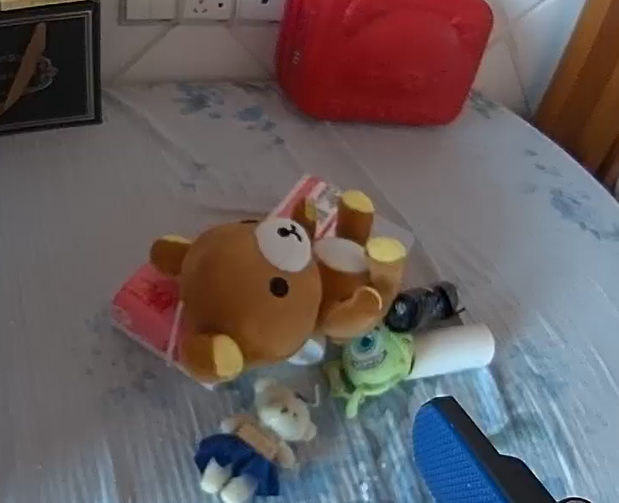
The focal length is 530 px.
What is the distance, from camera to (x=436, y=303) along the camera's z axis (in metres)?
0.50

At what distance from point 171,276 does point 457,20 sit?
1.737 feet

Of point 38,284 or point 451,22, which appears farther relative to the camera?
point 451,22

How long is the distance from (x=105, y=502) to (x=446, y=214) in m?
0.54

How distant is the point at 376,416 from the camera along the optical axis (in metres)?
0.47

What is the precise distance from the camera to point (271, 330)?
36.9 centimetres

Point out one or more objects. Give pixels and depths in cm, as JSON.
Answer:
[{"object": "brown bear plush", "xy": [268, 290], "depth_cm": 36.9}, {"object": "white roll", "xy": [451, 350], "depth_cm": 49.8}, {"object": "black roll", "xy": [423, 307], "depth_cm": 46.0}, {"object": "red case", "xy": [383, 38], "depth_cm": 65.6}, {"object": "blue dress", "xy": [259, 445], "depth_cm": 39.6}, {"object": "green one-eyed plush", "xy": [370, 362], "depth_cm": 45.8}]

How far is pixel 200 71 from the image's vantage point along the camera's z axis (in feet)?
2.53

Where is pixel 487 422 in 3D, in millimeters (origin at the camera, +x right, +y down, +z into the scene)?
(186, 169, 495)

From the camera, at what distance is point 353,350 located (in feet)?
1.55

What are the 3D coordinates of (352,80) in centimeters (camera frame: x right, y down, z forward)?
(6.5, -23.2, 69.7)

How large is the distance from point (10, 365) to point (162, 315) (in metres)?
0.15

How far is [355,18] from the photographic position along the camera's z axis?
627 millimetres

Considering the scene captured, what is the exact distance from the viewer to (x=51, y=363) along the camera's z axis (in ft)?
1.37

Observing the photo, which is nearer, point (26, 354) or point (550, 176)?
point (26, 354)

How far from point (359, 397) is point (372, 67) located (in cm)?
44.3

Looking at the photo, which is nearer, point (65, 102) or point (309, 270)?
point (309, 270)

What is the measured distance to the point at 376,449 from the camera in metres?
0.45
